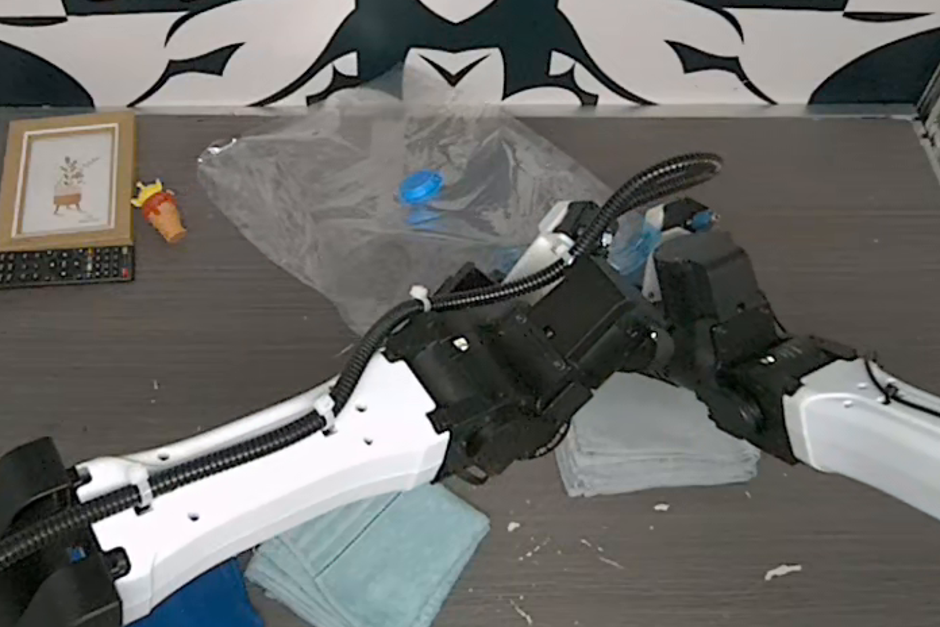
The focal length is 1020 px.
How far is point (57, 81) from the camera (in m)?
1.225
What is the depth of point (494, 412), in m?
0.536
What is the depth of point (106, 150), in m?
1.172
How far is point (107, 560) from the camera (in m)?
0.435
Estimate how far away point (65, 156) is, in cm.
116.8
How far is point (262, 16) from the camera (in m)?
1.165
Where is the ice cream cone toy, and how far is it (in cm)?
(153, 197), 110.3 cm
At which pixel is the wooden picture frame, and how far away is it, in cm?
(68, 180), 114.5 cm
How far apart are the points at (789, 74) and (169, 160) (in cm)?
74.8
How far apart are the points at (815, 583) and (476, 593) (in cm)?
29.2
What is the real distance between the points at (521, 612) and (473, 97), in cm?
61.4
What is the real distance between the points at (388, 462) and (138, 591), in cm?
13.2
